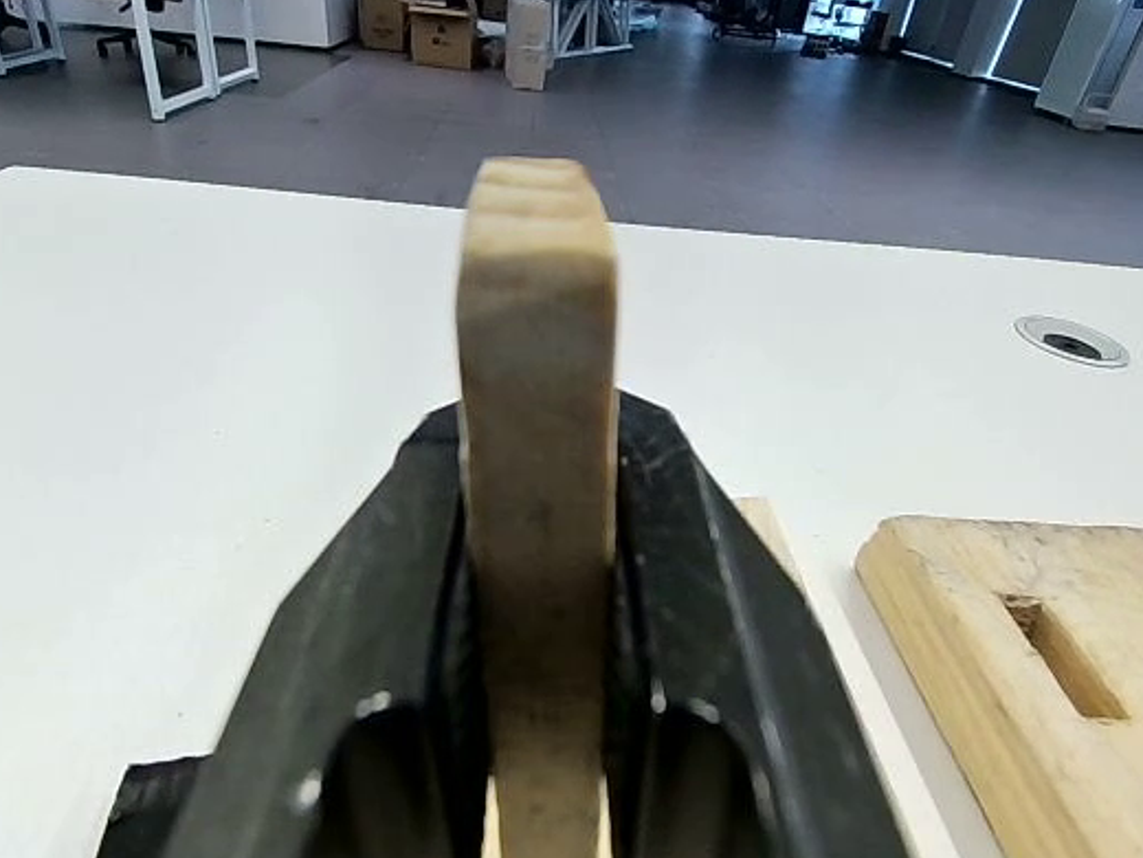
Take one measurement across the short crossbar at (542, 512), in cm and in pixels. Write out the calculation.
Physical size ≈ 1.4 cm
Opposite edges: (464, 512), (614, 512)
Size in pixels = 614 − 464 = 150 px
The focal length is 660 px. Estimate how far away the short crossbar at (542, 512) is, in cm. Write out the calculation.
Distance from the camera = focal length × physical size ÷ size in pixels = 660 × 1.4 ÷ 150 = 6.2 cm
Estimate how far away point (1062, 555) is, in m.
0.208
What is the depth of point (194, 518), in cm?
23.3
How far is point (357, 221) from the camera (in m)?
0.452
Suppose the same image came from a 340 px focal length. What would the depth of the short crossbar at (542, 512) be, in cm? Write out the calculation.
Distance from the camera = focal length × physical size ÷ size in pixels = 340 × 1.4 ÷ 150 = 3.2 cm
